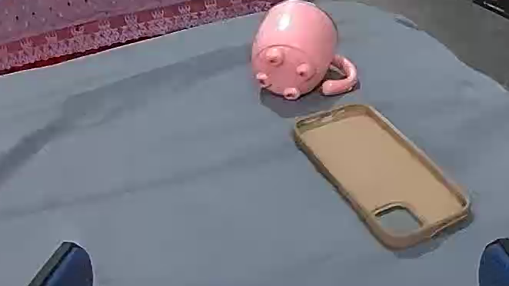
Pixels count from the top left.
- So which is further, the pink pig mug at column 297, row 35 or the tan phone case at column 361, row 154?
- The pink pig mug
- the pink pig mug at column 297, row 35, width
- 8.6 centimetres
